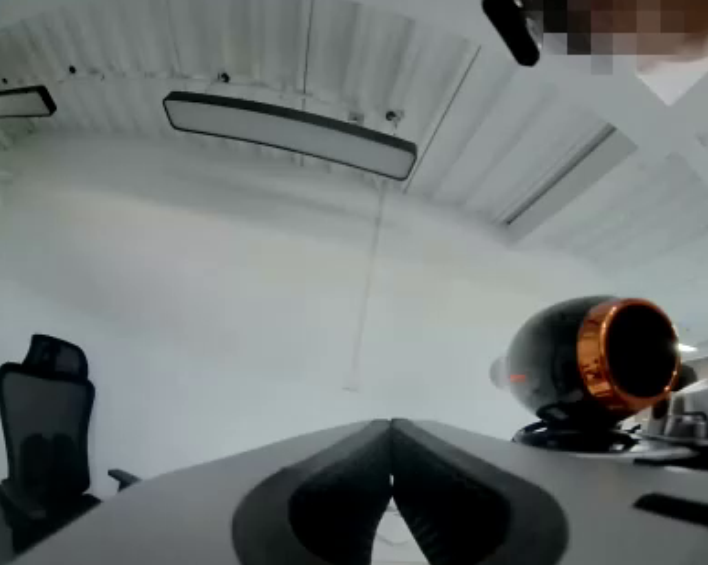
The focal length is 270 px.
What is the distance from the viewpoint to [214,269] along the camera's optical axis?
1.492m

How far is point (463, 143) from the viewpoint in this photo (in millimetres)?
1394

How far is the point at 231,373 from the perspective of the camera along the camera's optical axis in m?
1.311

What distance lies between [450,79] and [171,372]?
1972 millimetres

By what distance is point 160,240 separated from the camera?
1.501 m

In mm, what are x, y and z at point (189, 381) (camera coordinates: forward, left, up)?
(1266, 841, -487)

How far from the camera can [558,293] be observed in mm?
1784

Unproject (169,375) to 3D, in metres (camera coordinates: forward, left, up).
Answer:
(1.259, 0.954, -0.463)

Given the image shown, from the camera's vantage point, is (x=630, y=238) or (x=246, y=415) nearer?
(x=246, y=415)

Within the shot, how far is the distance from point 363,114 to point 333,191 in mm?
548

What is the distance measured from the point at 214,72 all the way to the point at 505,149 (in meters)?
1.650

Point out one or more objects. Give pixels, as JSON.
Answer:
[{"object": "dryer", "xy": [593, 350]}]

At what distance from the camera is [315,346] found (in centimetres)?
141.8

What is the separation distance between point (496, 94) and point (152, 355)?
7.097 feet

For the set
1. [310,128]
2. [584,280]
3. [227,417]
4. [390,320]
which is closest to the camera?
[310,128]

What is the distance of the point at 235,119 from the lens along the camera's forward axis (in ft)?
3.610

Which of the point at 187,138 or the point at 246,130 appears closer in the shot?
the point at 246,130

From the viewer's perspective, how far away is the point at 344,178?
1.835 metres
